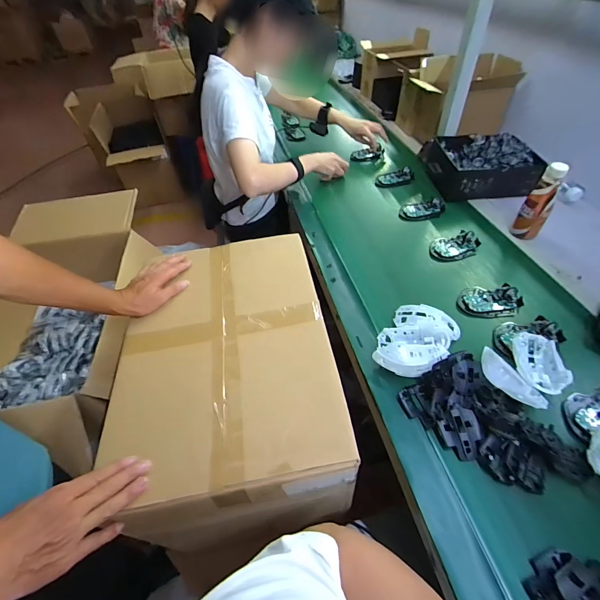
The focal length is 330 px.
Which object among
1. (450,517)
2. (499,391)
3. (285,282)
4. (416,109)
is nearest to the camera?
(450,517)

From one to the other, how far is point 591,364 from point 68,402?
920 millimetres

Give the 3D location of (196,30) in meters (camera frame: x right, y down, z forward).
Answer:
(-0.470, -1.221, 1.472)

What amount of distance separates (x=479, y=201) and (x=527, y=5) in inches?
24.47

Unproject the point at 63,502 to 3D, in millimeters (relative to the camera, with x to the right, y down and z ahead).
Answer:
(-268, 229, 367)

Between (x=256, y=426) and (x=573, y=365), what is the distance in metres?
0.59

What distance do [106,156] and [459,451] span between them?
7.765 ft

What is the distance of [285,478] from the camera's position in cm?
41.6

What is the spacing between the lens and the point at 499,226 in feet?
2.57

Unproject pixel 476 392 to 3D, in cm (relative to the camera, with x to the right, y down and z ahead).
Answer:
(27.1, 14.2, 50.1)

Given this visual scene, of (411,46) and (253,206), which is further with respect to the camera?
(411,46)

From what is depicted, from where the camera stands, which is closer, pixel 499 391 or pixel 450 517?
pixel 450 517

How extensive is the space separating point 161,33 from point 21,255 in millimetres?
2473

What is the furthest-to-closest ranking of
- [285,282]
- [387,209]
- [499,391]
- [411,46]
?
[411,46] > [387,209] > [285,282] > [499,391]

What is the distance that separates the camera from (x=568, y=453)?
17.02 inches

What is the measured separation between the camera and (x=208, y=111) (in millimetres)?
871

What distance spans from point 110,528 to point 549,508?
54.0 centimetres

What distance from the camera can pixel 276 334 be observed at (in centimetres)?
56.3

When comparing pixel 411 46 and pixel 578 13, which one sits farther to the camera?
pixel 411 46

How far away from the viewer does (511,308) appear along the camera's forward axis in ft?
2.06

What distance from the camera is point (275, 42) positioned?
860 mm

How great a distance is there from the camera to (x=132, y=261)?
2.715 feet

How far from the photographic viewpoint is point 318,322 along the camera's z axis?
0.57 metres
